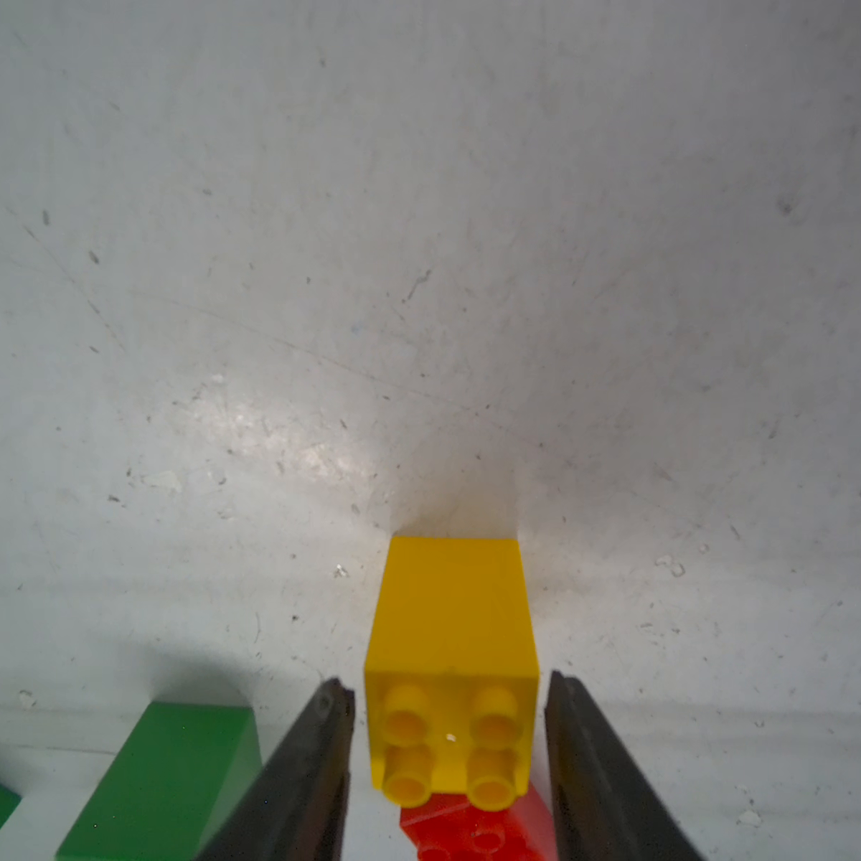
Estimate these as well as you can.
Q: In this photo, which edge of the yellow lego brick seen at (452, 674) faces toward the green cube seen at (184, 769): right or left?
A: left
Q: If you covered the left half of this photo with your hand, would most of the green cube seen at (184, 769) still be visible?
A: no
Q: Does `assert z(the yellow lego brick seen at (452, 674)) <= z(the green cube seen at (184, 769))` pass, with z the distance along the camera's optical axis?
A: yes
